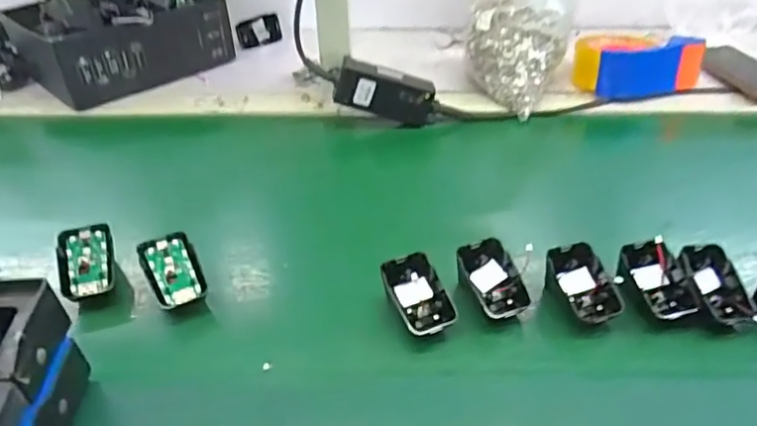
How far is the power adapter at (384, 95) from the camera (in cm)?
69.1
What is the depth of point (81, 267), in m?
0.495
